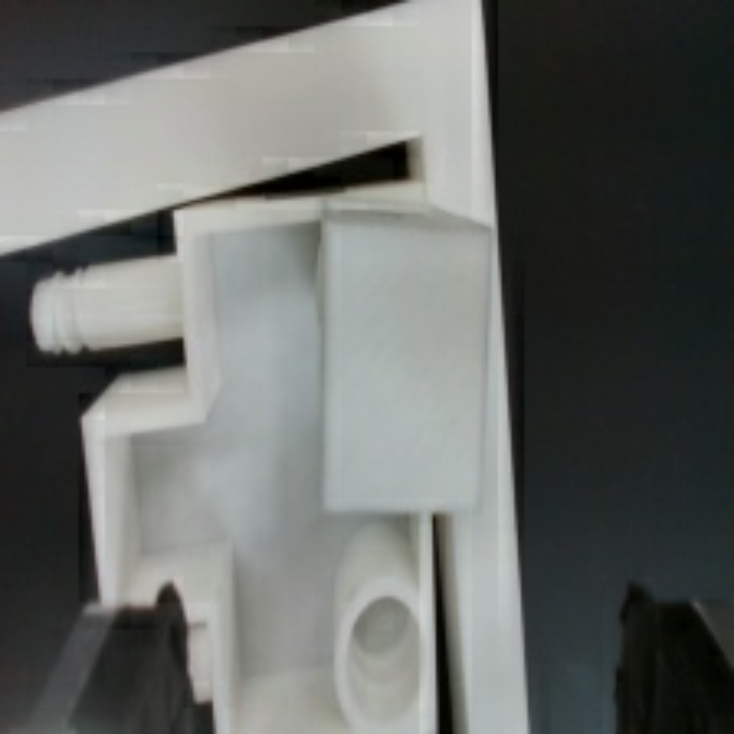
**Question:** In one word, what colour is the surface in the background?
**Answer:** Black

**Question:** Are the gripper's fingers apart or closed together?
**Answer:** Apart

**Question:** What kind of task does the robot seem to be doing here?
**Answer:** Assembling or fitting white plastic parts

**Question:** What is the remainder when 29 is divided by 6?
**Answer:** The remainder is 5.

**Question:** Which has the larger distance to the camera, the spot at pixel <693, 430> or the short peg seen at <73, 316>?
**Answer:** the spot at pixel <693, 430>

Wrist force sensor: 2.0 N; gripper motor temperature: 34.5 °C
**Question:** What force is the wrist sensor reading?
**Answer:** 2.0 N

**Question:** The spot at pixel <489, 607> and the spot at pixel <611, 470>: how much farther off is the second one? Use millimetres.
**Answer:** about 28 mm

